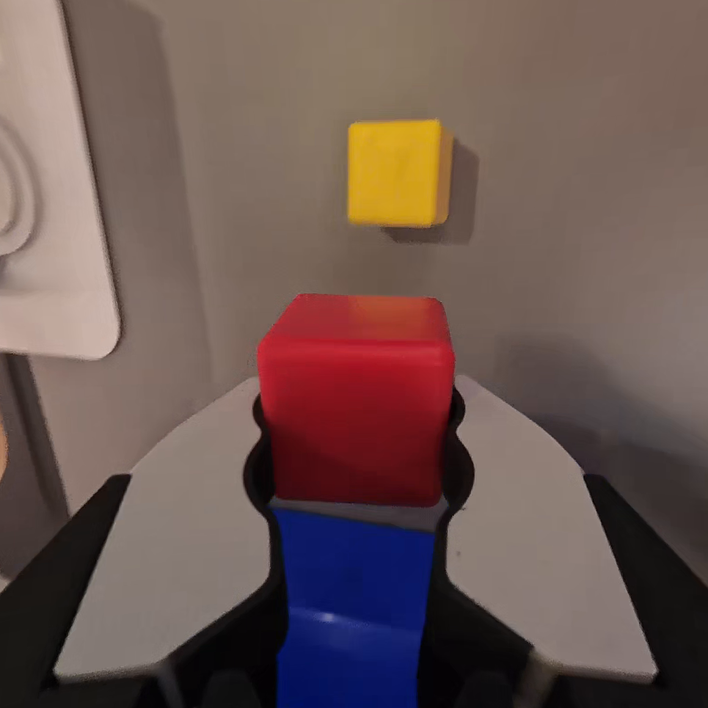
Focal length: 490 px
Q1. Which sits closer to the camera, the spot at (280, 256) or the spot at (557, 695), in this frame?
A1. The spot at (557, 695).

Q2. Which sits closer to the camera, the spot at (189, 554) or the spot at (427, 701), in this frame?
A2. The spot at (189, 554).

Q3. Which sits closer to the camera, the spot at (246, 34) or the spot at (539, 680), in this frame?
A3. The spot at (539, 680).

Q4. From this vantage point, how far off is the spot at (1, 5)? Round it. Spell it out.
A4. Thirty-one centimetres.

